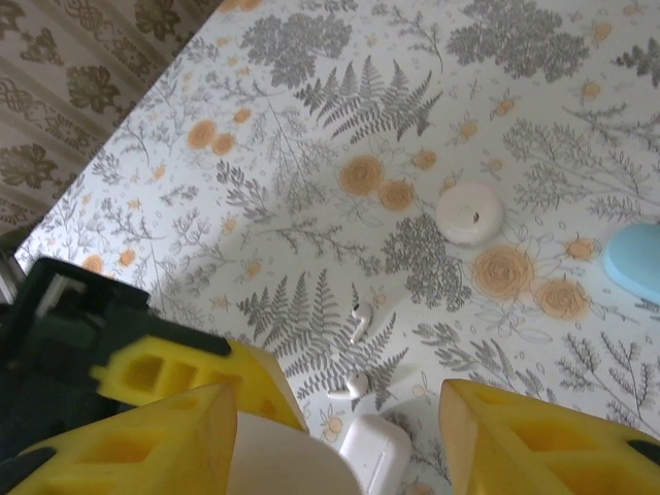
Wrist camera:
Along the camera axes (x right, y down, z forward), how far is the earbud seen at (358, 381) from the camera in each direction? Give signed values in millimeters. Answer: (18, 97, 293)
